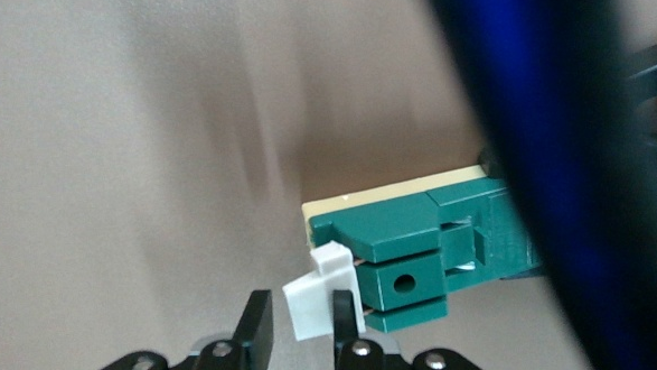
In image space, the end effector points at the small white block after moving up.
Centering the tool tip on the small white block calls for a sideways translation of 0.4 cm right.
